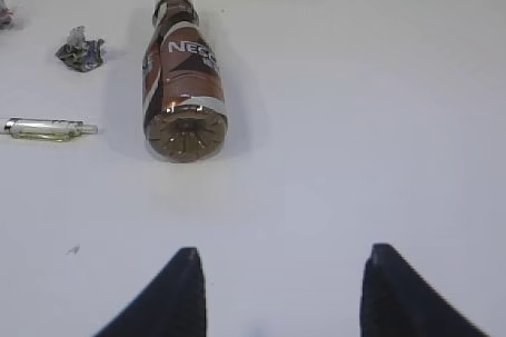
claw tip to the coffee bottle distance: 256 millimeters
